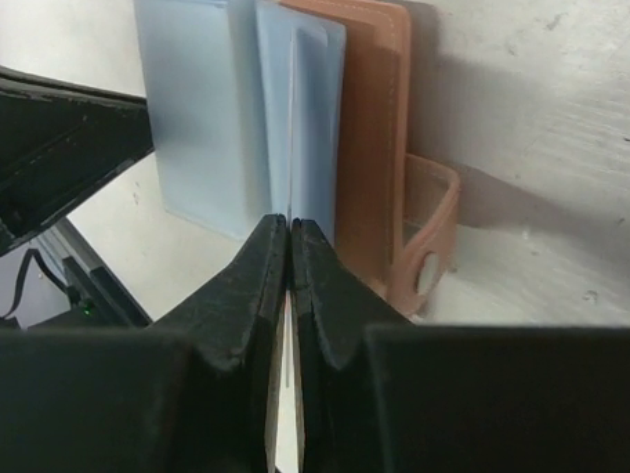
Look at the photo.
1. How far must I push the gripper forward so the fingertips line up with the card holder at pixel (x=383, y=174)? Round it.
3 cm ahead.
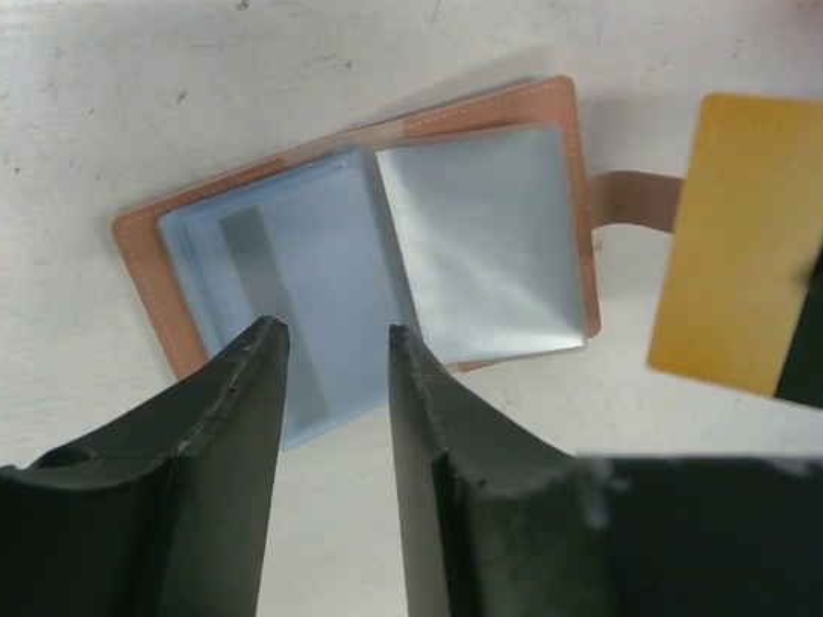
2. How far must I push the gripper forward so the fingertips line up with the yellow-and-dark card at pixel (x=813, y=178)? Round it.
4 cm ahead.
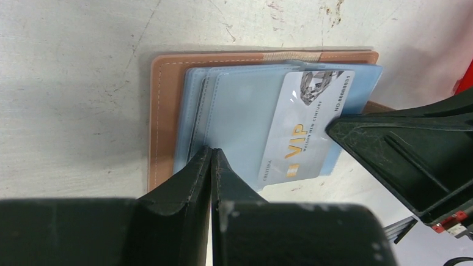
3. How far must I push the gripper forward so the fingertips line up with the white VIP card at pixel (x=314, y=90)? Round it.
4 cm ahead.
